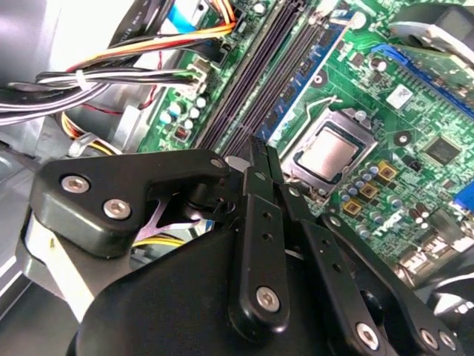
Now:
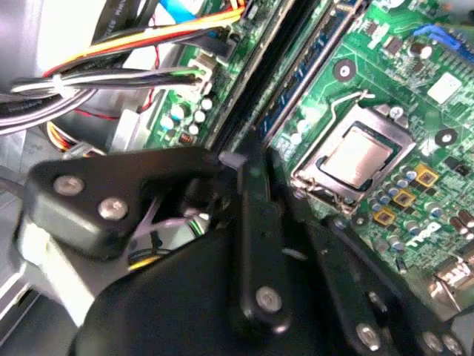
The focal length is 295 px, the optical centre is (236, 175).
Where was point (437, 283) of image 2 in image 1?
[400, 270]
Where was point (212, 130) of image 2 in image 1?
[205, 125]
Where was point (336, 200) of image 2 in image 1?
[311, 192]
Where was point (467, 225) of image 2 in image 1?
[422, 215]
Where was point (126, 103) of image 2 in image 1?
[129, 100]
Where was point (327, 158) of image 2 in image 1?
[303, 153]
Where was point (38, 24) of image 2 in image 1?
[55, 27]
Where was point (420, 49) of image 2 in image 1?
[378, 63]
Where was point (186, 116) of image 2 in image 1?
[182, 112]
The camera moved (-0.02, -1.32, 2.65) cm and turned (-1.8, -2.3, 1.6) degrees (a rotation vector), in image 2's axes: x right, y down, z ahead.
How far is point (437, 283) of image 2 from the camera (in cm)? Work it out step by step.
Same point in image 1: (400, 270)
Lens distortion: small
Without the rotation = (400, 270) rotated by (1.8, 2.3, -1.6) degrees = (417, 257)
Shift in y = 257 - 283 = -26 px
Pixels from centre = 257 - 175 = 82 px
Depth = (focal length * move down - pixels from centre * move ahead) / shift = (295 * (-1.32) - 82 * 2.65) / (-26) = (-389.4 - 217.3) / (-26) = -606.7 / (-26) = 23.3 cm
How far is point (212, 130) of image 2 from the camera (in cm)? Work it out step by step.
Same point in image 1: (205, 125)
Lens distortion: small
Without the rotation = (205, 125) rotated by (1.8, 2.3, -1.6) degrees = (215, 116)
Shift in y = 116 - 130 = -14 px
Pixels from centre = 116 - 175 = -59 px
Depth = (focal length * move down - pixels from centre * move ahead) / shift = (295 * (-1.32) - (-59) * 2.65) / (-14) = (-389.4 - (-156.35)) / (-14) = -233.05 / (-14) = 16.6 cm
